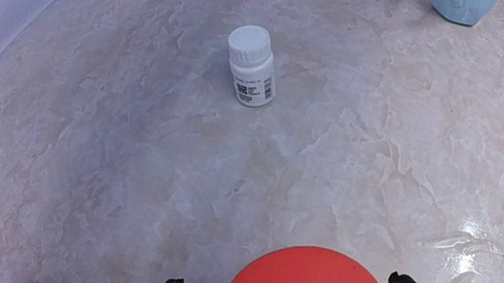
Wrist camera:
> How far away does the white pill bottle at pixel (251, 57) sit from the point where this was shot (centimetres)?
Approximately 22.4 cm.
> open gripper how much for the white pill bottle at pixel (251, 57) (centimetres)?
Close to 3.0 cm.
